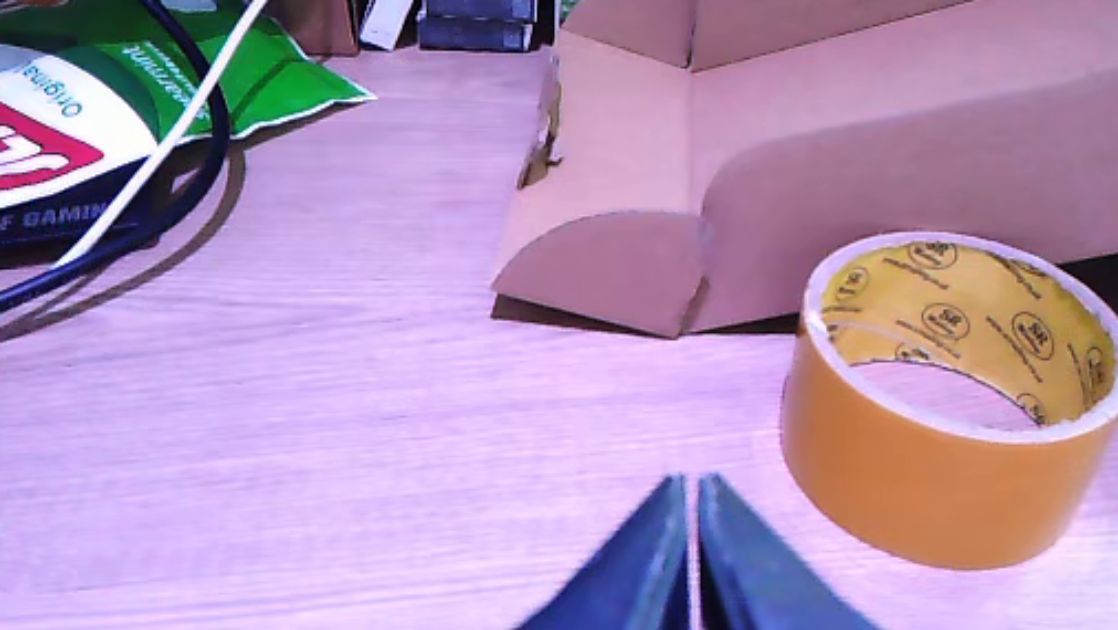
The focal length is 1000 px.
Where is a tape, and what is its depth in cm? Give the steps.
Location: (940, 491)
Opposite edges: (796, 348), (1102, 450)
Apparent span = sqrt((1102 - 796)^2 + (450 - 348)^2) = 323 px
Actual span ≈ 7.7 cm
Depth = focal length * actual span / apparent span = 1000 * 7.7 / 323 = 23.8 cm
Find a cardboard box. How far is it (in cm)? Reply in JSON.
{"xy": [754, 76], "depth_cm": 46.2}
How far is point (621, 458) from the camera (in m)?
0.283
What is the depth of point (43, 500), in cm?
27.1
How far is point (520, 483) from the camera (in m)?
0.276
